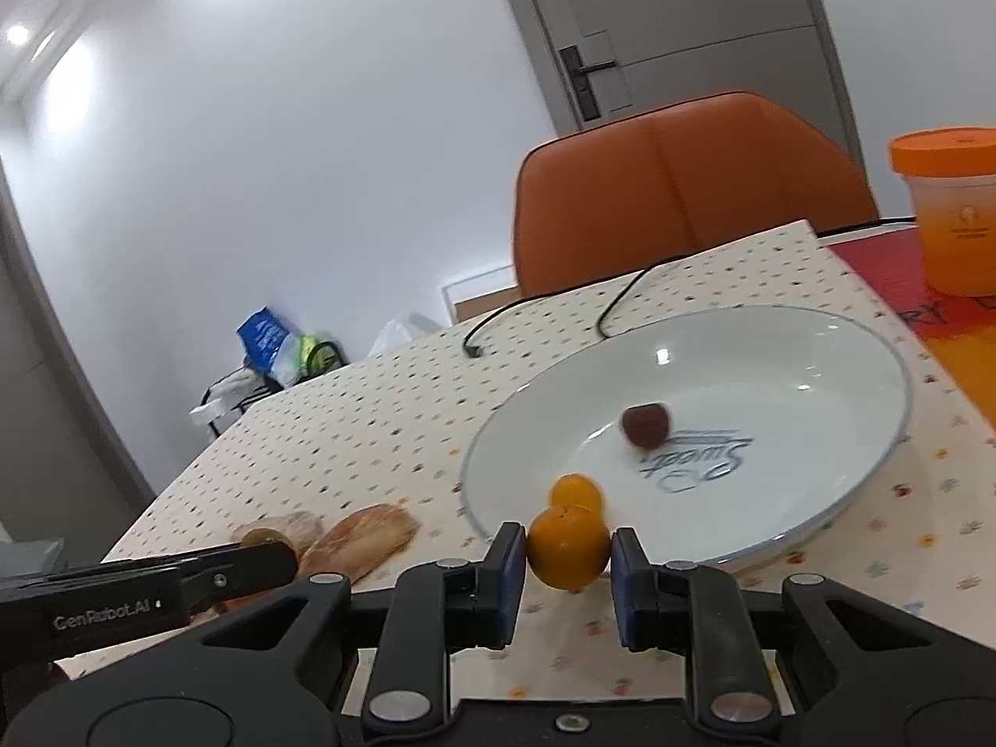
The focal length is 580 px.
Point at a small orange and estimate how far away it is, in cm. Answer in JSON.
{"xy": [566, 544], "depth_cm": 12.8}
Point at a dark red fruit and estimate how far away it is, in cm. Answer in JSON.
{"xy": [648, 424], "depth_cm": 28.9}
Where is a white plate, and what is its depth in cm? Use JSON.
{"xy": [787, 403], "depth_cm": 28.2}
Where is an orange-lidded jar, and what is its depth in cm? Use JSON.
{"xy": [960, 175], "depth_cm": 28.5}
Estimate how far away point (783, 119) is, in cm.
67.1
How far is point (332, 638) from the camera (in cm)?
7.7
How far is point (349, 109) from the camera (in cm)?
160.7
